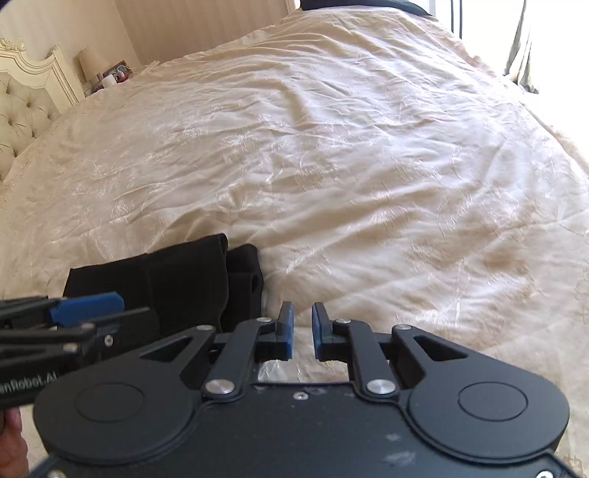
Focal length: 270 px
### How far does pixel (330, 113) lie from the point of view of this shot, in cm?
43.4 centimetres

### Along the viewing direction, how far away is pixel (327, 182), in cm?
33.0 centimetres

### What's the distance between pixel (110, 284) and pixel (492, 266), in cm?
45.3 centimetres

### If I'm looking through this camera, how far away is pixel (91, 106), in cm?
88.8 centimetres

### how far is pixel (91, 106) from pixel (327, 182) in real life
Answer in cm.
129.2 centimetres

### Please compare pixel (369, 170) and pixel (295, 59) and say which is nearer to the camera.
Pixel (369, 170)

